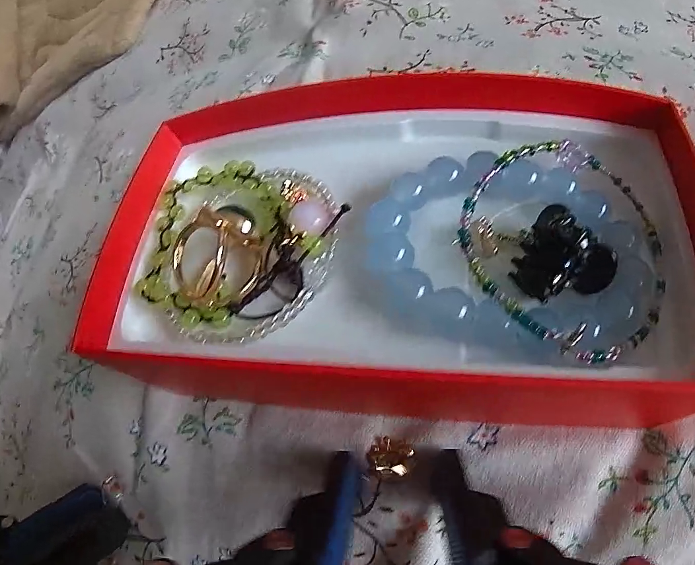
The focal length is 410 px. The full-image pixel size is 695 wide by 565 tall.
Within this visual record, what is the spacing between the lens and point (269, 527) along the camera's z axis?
0.117 metres

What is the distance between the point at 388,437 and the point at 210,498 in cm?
7.1

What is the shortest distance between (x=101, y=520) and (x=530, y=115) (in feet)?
0.680

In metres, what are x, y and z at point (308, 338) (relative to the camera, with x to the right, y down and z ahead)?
(-0.010, 0.014, 0.106)

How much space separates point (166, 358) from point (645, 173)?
0.141 m

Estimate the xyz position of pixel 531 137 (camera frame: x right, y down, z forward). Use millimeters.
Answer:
(54, -47, 111)

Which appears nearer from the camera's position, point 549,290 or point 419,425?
point 549,290

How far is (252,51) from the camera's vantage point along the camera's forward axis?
252mm

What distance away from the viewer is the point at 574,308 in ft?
0.282

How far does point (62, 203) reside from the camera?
0.839 feet

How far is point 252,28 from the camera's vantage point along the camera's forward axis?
253 millimetres

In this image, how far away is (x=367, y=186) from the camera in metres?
0.121

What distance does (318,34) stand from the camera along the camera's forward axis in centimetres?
22.5

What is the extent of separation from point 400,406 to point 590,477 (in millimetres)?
64

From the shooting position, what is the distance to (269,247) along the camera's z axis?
0.117m

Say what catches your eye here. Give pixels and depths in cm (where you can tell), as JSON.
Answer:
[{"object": "black clip", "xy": [561, 263], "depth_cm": 8.4}, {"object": "beige blanket", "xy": [61, 6]}, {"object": "blue bead bracelet", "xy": [417, 291]}, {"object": "red box", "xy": [450, 395]}, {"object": "green bead bracelet", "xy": [191, 315]}, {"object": "small gold ring", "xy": [390, 461]}]

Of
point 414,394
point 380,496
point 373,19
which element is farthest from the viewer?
point 373,19

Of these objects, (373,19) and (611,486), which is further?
(373,19)
